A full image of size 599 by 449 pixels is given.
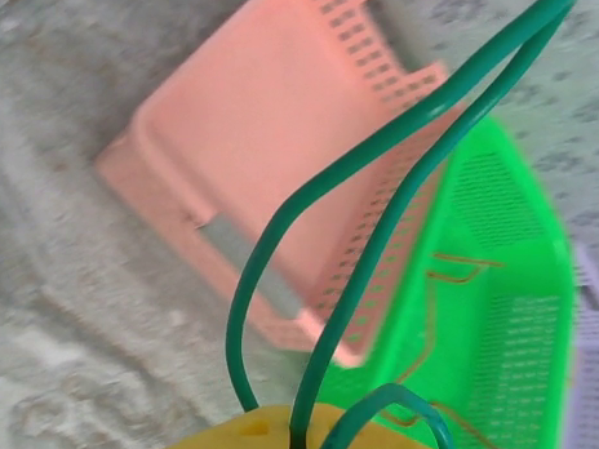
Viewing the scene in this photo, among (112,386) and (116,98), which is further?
(116,98)

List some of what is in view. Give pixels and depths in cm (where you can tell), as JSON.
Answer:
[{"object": "green cable", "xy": [390, 212]}, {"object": "pink basket", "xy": [258, 128], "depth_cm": 41.2}]

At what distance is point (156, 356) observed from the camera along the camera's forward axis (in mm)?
321

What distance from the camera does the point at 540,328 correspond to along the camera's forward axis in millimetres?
551

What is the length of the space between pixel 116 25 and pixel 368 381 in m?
0.290

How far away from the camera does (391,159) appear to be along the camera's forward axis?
0.504m

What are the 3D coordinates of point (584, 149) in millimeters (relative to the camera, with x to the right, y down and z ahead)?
(317, -84, 571)

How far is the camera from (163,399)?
0.319 m

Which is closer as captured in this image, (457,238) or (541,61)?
(541,61)

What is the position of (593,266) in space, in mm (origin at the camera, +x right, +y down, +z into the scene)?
(386, 56, 667)

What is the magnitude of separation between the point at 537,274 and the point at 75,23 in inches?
20.72

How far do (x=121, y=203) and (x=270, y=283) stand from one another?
114mm

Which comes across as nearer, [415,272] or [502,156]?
[415,272]

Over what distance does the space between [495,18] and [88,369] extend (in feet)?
1.493

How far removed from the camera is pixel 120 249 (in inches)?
12.49

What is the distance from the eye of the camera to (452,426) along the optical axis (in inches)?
20.32

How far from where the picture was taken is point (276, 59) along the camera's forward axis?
43.8cm

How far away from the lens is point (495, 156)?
0.514 meters
